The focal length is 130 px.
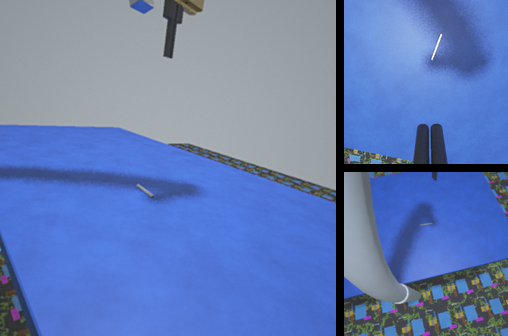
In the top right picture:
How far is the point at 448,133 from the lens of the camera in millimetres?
472

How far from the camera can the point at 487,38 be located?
0.352 m

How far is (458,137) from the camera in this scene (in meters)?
0.478

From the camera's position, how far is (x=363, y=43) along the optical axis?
1.213ft

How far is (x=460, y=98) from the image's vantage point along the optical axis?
42.0 centimetres

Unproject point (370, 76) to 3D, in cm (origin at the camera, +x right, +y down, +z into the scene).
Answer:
(-16.8, -1.6, 40.5)

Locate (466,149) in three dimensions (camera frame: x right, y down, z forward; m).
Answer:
(0.155, 0.256, 0.496)

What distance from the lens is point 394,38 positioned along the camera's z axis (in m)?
0.362

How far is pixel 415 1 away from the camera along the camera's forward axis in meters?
0.328

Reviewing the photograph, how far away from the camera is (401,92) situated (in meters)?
0.421

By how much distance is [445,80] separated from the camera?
0.400 metres
